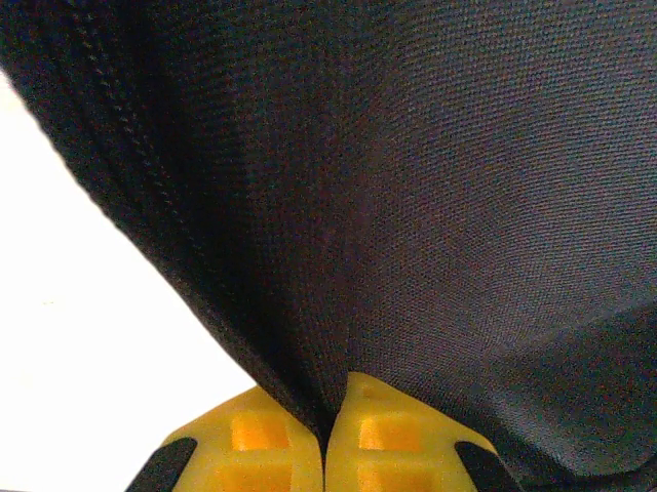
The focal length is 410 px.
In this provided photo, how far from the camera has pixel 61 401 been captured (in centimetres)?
17.4

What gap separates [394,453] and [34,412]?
179mm

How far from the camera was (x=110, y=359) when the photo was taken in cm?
17.4

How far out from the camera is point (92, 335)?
0.168 meters

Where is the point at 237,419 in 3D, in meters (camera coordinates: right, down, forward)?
(-0.015, 0.030, 0.071)

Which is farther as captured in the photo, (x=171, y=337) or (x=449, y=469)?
(x=171, y=337)

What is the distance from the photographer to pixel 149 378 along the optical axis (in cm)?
18.2

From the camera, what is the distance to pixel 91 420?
7.12 inches

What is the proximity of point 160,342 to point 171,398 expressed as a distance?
0.031 m

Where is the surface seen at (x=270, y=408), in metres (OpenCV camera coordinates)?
(-0.009, 0.029, 0.074)

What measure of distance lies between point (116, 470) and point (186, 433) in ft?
0.552

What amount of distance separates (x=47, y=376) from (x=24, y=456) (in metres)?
0.043

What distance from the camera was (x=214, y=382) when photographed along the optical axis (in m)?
0.192

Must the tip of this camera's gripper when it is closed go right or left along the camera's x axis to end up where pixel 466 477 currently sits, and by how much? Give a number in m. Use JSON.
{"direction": "right", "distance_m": 0.019}

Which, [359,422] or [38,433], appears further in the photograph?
[38,433]

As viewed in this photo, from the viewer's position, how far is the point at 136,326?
17.2cm

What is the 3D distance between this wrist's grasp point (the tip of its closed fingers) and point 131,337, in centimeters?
11.5

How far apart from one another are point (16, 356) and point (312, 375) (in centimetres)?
14.5

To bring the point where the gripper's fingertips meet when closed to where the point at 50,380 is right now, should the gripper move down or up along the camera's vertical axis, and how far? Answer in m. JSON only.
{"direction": "down", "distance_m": 0.022}

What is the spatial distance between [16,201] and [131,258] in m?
0.044

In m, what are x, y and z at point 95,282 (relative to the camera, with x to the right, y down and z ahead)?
(-0.091, 0.013, 0.162)

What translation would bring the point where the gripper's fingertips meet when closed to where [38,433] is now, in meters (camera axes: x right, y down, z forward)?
(-0.126, 0.047, 0.082)

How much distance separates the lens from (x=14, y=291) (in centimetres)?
15.4

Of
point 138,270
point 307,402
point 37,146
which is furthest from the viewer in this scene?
point 138,270

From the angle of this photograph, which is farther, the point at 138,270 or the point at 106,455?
the point at 106,455

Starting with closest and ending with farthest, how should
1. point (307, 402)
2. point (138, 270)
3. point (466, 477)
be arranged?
point (466, 477), point (307, 402), point (138, 270)

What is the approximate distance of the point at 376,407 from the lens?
74 millimetres
